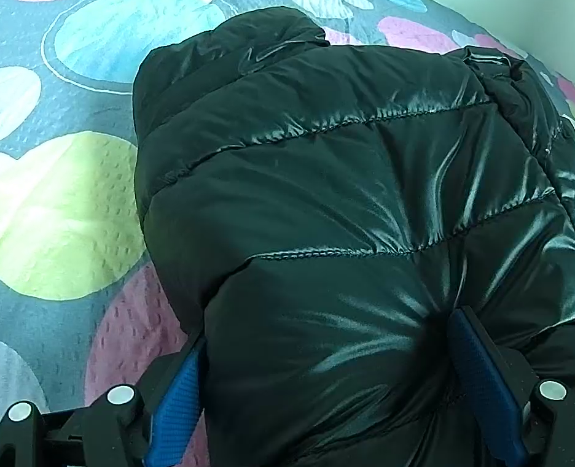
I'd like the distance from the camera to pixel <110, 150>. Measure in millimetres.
194 mm
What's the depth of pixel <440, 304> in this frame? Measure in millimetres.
110 mm
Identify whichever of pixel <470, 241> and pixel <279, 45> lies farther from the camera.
Pixel <279, 45>
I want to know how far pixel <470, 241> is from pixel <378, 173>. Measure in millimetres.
38 mm
